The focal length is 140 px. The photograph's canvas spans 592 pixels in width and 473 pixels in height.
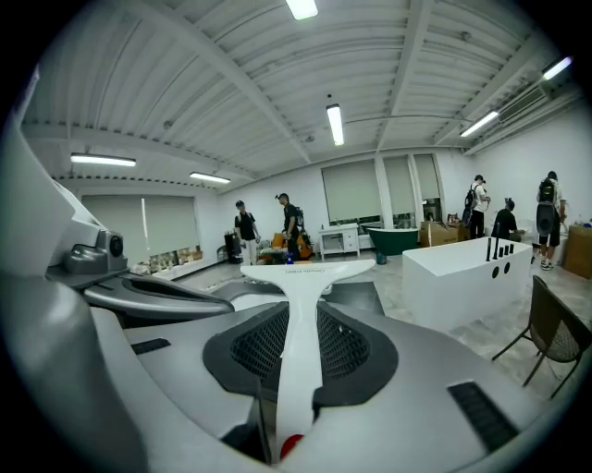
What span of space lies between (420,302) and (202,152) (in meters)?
4.122

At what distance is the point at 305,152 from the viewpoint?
122.50 inches

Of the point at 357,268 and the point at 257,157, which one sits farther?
the point at 257,157

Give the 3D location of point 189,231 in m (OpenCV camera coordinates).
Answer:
(-3.663, -0.159, 3.844)

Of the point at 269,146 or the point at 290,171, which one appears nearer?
the point at 269,146

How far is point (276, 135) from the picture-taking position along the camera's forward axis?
238.4 cm

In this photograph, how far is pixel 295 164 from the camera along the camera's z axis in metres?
3.742

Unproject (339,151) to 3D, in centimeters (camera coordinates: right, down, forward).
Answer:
(98.1, -223.0, 331.1)

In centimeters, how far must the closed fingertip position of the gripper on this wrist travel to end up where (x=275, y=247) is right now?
415.8

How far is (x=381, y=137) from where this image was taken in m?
2.483

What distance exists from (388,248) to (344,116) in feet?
9.282

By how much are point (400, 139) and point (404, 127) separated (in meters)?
0.655

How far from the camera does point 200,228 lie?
4.086 m

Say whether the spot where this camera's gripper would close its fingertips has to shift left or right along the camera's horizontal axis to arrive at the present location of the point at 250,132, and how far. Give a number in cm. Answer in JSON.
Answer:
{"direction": "left", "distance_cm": 93.4}

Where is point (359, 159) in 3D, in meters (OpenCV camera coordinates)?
(1.576, -2.114, 3.406)

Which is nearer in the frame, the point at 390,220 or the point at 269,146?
the point at 269,146

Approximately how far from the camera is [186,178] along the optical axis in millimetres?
3203

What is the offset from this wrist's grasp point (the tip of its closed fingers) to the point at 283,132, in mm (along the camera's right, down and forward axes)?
(-313, -1872, 2008)

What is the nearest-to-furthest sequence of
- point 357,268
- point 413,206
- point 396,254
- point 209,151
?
1. point 357,268
2. point 209,151
3. point 396,254
4. point 413,206

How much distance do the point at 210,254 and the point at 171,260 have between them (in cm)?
132.8

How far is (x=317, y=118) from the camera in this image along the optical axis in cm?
204.9

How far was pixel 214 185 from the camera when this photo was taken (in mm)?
4309

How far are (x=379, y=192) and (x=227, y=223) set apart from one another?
5.128 m

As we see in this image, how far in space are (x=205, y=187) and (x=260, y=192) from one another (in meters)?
2.062

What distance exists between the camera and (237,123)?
1798mm

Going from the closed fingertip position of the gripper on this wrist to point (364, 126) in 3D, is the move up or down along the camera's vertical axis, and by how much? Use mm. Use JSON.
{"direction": "up", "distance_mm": 2326}

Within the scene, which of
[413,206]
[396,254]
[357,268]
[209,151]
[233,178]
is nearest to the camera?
[357,268]
